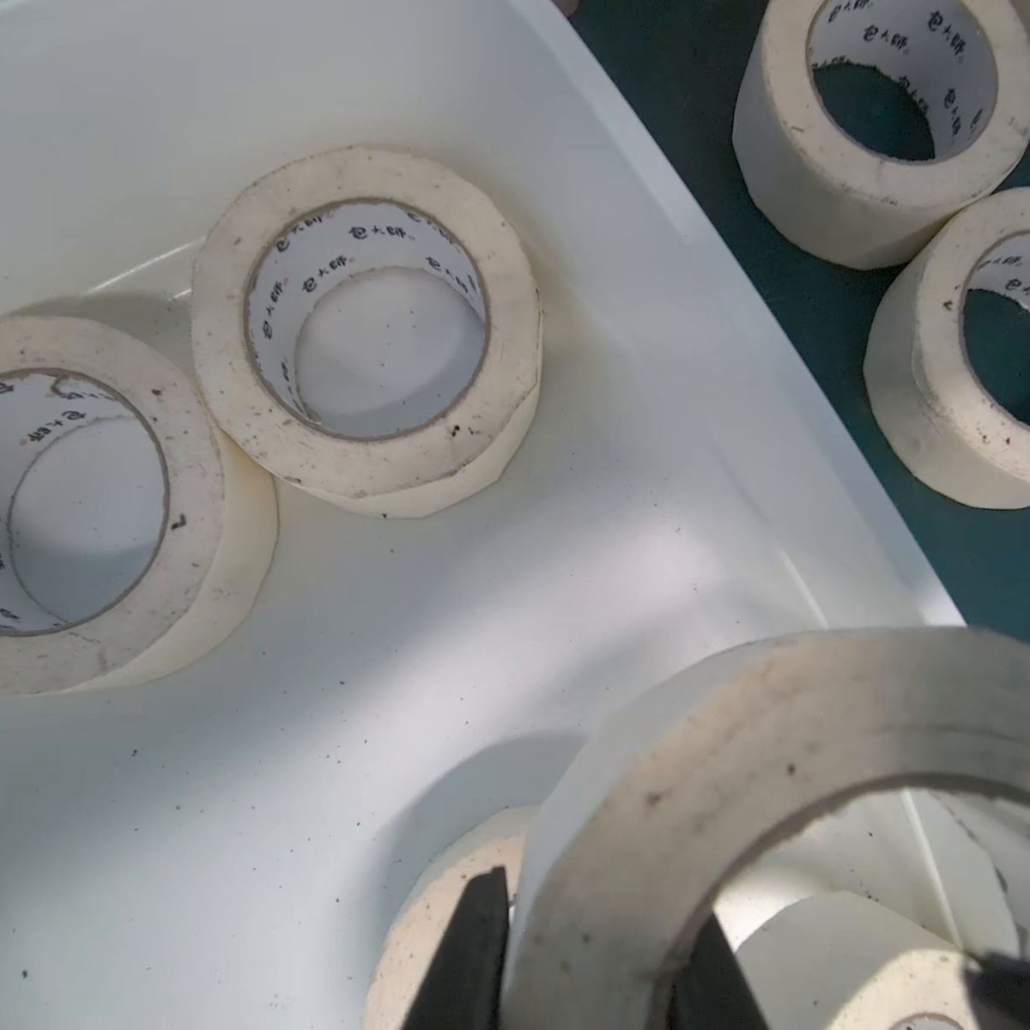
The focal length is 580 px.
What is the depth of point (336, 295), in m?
0.228
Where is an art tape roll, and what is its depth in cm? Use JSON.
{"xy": [22, 384], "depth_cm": 18.4}
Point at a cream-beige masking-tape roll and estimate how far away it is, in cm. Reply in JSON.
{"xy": [858, 205], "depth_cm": 22.7}
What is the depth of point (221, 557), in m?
0.185
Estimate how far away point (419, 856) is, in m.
0.211
